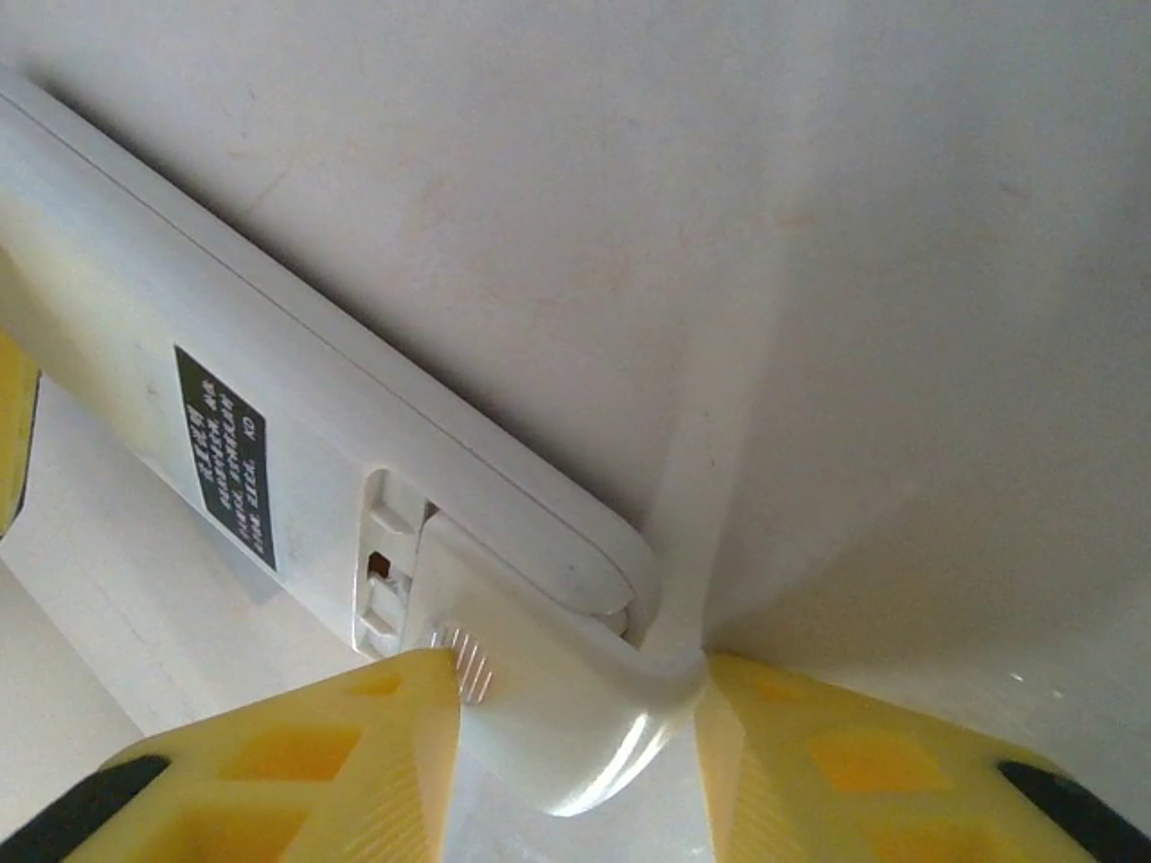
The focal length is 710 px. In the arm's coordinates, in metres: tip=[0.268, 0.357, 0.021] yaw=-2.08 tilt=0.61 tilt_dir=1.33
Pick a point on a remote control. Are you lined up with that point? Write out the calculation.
Remote control: pixel (216, 360)
Spot straight below the gripper: (582, 684)
Gap right in the image ≈ -0.048 m
Gap up in the image ≈ 0.039 m
Image right, in the arm's axes = (cos(yaw), sin(yaw)) = (cos(-2.08), sin(-2.08)) = (-0.487, -0.873)
Image up, in the arm's axes = (-sin(yaw), cos(yaw)) = (0.873, -0.487)
Move = gap right × image right + gap up × image up = -0.048 × (-0.487, -0.873) + 0.039 × (0.873, -0.487) = (0.057, 0.023) m
Target = tip + move = (0.268, 0.357) + (0.057, 0.023) = (0.325, 0.380) m
Length of the move = √(0.057² + 0.023²) = 0.061 m
Lined up (within 0.02 m)? 0.061 ≥ 0.02, so no
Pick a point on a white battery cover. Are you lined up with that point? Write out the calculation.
White battery cover: pixel (558, 720)
Spot straight below the gripper: (582, 684)
Gap right in the image ≈ 0.003 m
Gap up in the image ≈ 0.007 m, ignoring height (the point only appears below the landing spot because of the viewpoint)
Image right, in the arm's axes = (cos(yaw), sin(yaw)) = (cos(-2.08), sin(-2.08)) = (-0.487, -0.873)
Image up, in the arm's axes = (-sin(yaw), cos(yaw)) = (0.873, -0.487)
Move = gap right × image right + gap up × image up = 0.003 × (-0.487, -0.873) + 0.007 × (0.873, -0.487) = (0.005, -0.006) m
Target = tip + move = (0.268, 0.357) + (0.005, -0.006) = (0.273, 0.351) m
Length of the move = √(0.005² + (-0.006)²) = 0.008 m
Lined up (within 0.02 m)? 0.008 < 0.02, so yes
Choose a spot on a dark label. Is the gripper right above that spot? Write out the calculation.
Dark label: pixel (225, 459)
Spot straight below the gripper: (582, 684)
Gap right in the image ≈ -0.053 m
Gap up in the image ≈ 0.022 m
Image right, in the arm's axes = (cos(yaw), sin(yaw)) = (cos(-2.08), sin(-2.08)) = (-0.487, -0.873)
Image up, in the arm's axes = (-sin(yaw), cos(yaw)) = (0.873, -0.487)
Move = gap right × image right + gap up × image up = -0.053 × (-0.487, -0.873) + 0.022 × (0.873, -0.487) = (0.045, 0.036) m
Target = tip + move = (0.268, 0.357) + (0.045, 0.036) = (0.313, 0.393) m
Length of the move = √(0.045² + 0.036²) = 0.058 m
Lined up (within 0.02 m)? 0.058 ≥ 0.02, so no
